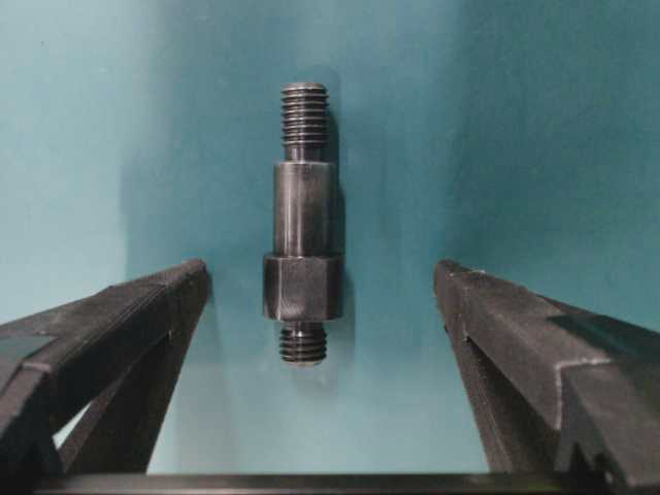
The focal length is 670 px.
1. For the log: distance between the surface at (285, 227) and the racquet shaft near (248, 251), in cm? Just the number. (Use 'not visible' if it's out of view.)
not visible
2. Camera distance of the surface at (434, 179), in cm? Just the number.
16.8
